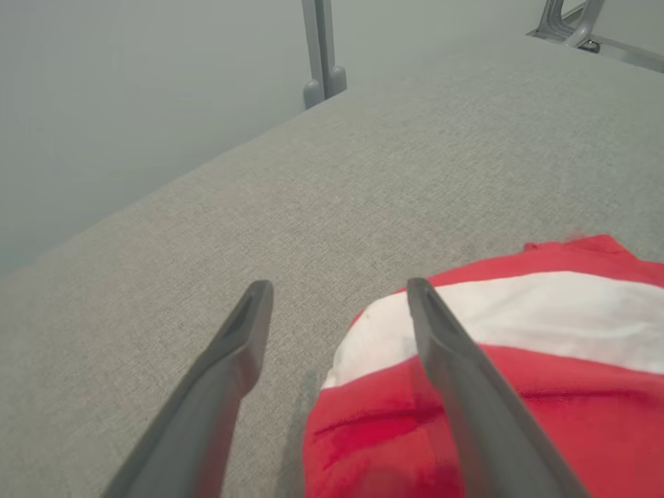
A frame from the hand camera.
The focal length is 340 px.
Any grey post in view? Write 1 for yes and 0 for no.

1

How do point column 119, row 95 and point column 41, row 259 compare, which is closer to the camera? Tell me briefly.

Should be point column 41, row 259.

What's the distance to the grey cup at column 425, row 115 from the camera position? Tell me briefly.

The camera can't see the grey cup from here.

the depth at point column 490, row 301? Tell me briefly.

It's 134 millimetres away.

